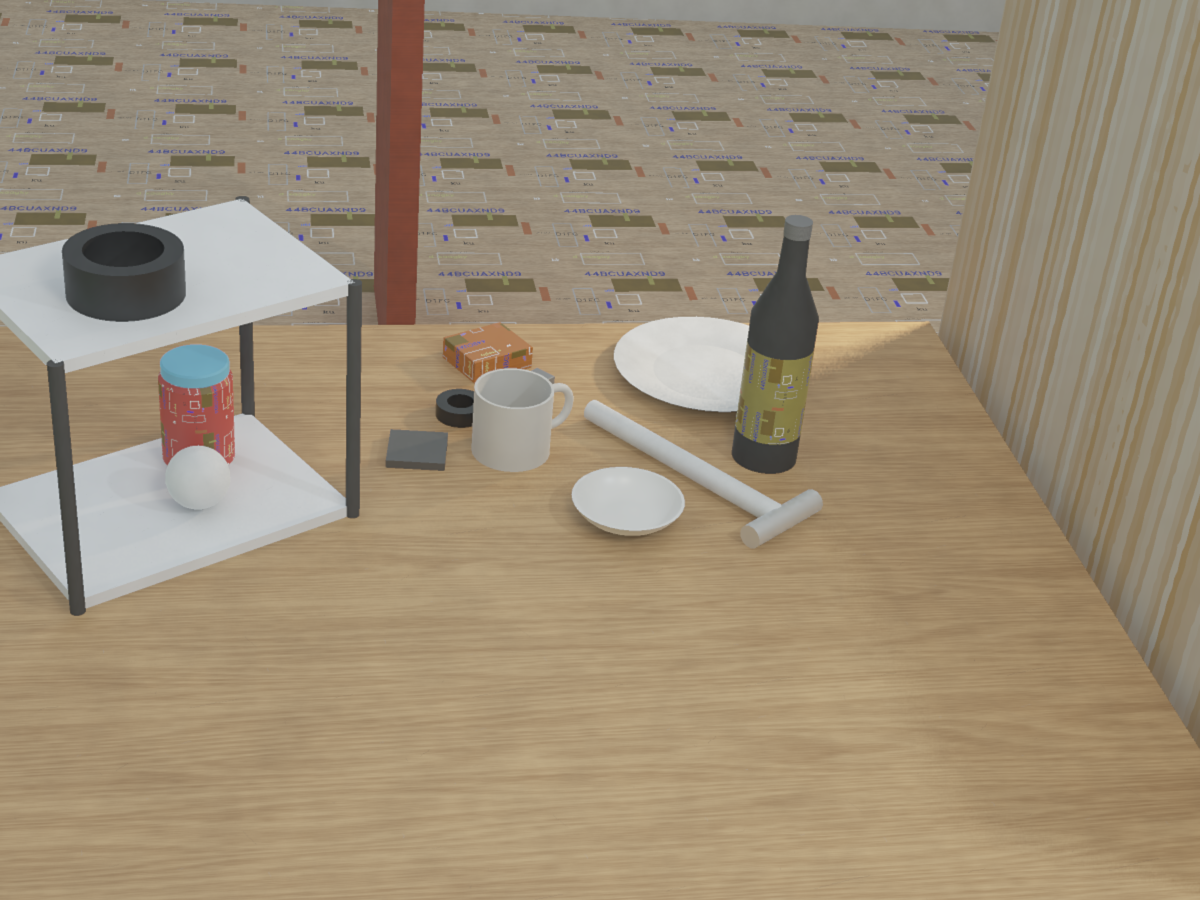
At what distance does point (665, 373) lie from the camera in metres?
2.276

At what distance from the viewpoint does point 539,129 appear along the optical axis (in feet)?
15.404

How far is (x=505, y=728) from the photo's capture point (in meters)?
1.701

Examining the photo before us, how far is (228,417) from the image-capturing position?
197.2 cm

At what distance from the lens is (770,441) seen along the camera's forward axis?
208.3 centimetres

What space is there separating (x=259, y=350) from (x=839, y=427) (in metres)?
0.712

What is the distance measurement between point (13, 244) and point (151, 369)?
1.912 m

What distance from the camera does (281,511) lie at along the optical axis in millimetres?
1945

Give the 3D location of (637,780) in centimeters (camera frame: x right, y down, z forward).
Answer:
(3.4, 29.8, 165.6)

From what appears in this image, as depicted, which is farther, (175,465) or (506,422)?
(506,422)

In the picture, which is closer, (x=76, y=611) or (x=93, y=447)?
(x=76, y=611)

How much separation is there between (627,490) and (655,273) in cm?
206.6

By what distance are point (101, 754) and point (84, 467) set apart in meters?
0.451

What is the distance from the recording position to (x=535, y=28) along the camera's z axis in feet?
17.483

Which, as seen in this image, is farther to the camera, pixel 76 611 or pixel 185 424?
pixel 185 424

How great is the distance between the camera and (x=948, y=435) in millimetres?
2211

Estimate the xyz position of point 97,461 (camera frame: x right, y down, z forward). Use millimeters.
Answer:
(-546, 12, 1997)
